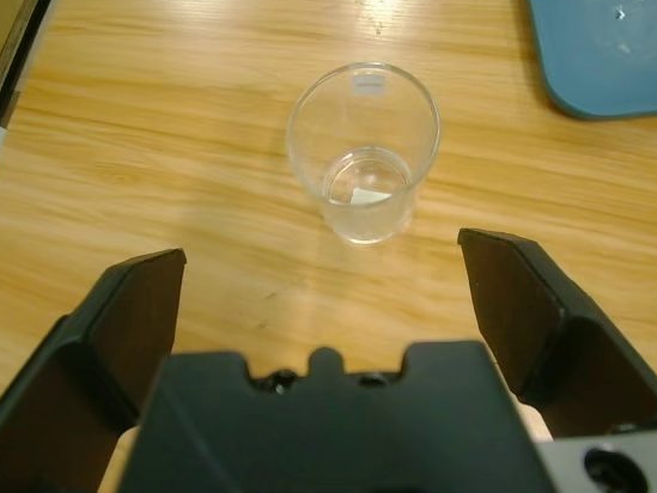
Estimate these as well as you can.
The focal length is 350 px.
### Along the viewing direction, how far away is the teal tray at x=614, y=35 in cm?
approximately 24.5 centimetres

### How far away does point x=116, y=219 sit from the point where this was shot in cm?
approximately 28.3 centimetres

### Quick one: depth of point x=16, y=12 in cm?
approximately 49.9 centimetres

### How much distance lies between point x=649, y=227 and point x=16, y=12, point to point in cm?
approximately 76.3 centimetres

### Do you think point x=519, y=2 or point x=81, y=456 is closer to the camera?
point x=81, y=456

